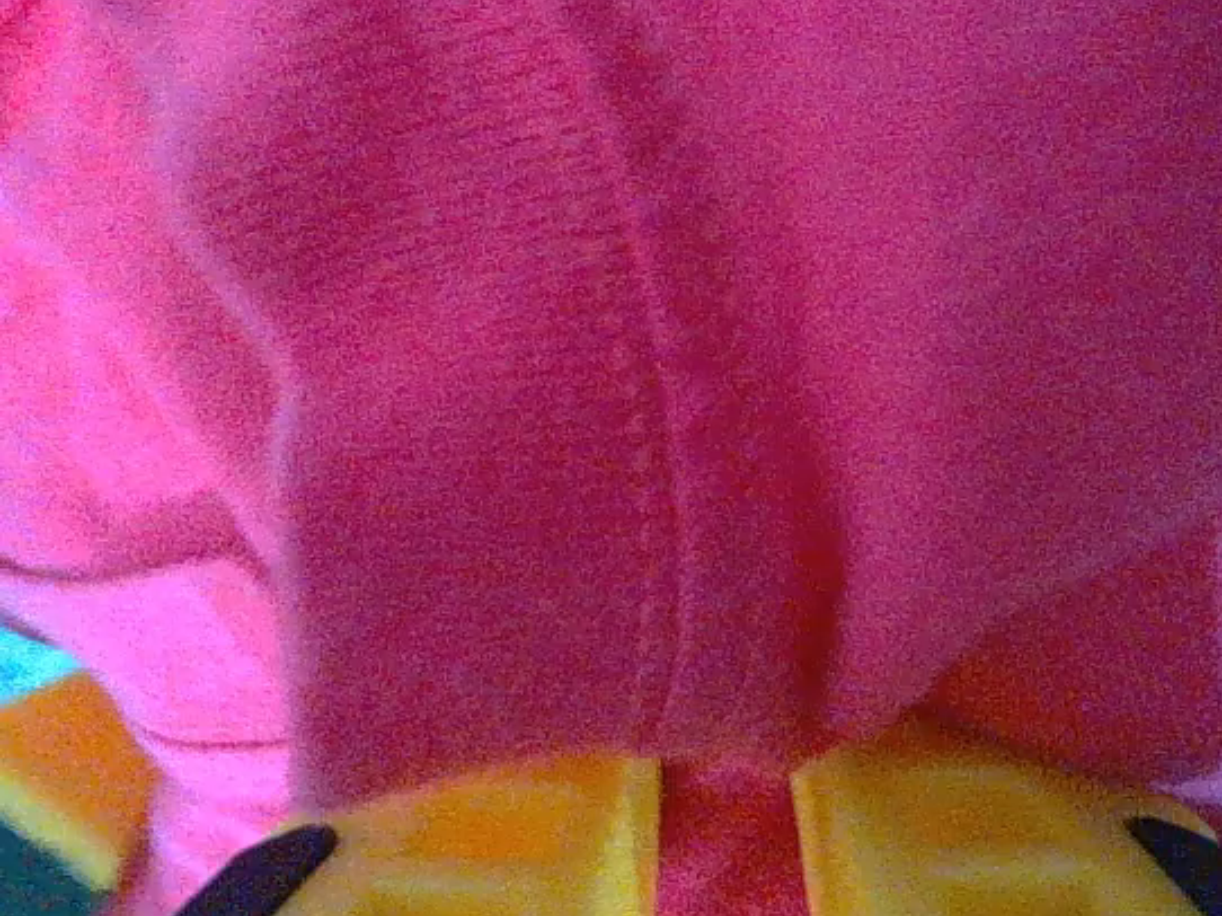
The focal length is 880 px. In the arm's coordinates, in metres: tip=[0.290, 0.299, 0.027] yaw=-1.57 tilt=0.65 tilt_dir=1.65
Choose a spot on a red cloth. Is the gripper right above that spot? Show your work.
Red cloth: at (718, 305)
Going straight down, the gripper lands at: (734, 731)
Gap right in the image ≈ 0.004 m
Gap up in the image ≈ 0.051 m
Image right, in the arm's axes = (cos(yaw), sin(yaw)) = (cos(-1.57), sin(-1.57)) = (0.001, -1.000)
Image up, in the arm's axes = (-sin(yaw), cos(yaw)) = (1.000, 0.001)
Move = gap right * image right + gap up * image up = 0.004 * (0.001, -1.000) + 0.051 * (1.000, 0.001) = (0.051, -0.004) m
Target = tip + move = (0.290, 0.299) + (0.051, -0.004) = (0.341, 0.295) m
Length of the move = sqrt(0.051^2 + (-0.004)^2) = 0.051 m
Lined up (within 0.02 m)? 0.051 >= 0.02, so no
